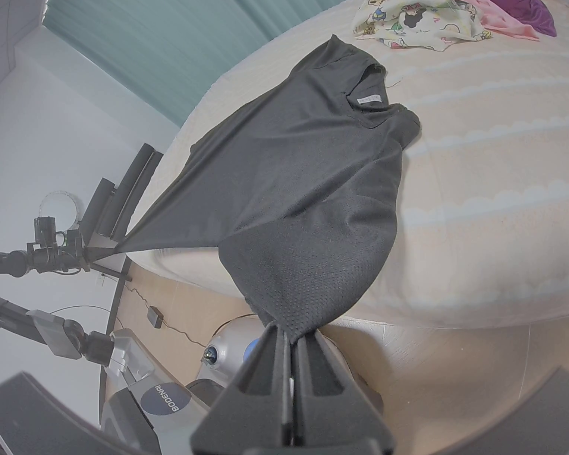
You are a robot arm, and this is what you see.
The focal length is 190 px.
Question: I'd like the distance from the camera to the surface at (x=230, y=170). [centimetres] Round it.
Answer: about 34 centimetres

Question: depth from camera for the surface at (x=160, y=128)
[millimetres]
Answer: about 2060 millimetres

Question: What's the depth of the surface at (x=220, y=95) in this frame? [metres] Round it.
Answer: about 0.81 metres

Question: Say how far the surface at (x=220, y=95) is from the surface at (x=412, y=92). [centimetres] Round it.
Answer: about 92 centimetres

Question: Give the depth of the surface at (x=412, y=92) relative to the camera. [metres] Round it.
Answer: about 0.19 metres

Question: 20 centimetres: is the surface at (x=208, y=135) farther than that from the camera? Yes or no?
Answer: yes

